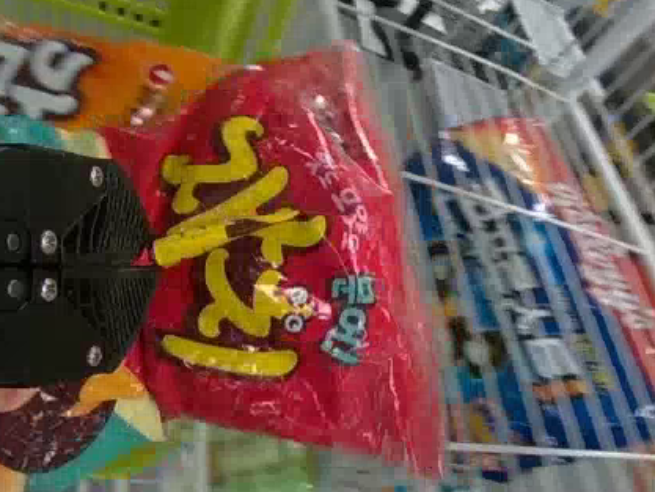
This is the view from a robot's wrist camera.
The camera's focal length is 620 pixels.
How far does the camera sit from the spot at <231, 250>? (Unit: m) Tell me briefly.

The depth of the spot at <231, 250> is 0.177m.

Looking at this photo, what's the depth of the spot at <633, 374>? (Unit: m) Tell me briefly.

From where the picture was taken, the spot at <633, 374> is about 0.393m away.

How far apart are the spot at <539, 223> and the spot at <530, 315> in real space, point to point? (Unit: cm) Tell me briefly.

Taking depth into account, the spot at <539, 223> and the spot at <530, 315> are 7.0cm apart.

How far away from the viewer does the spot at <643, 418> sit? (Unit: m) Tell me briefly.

The depth of the spot at <643, 418> is 0.380m.

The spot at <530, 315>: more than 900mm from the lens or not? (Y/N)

N

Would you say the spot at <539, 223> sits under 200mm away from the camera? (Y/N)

N

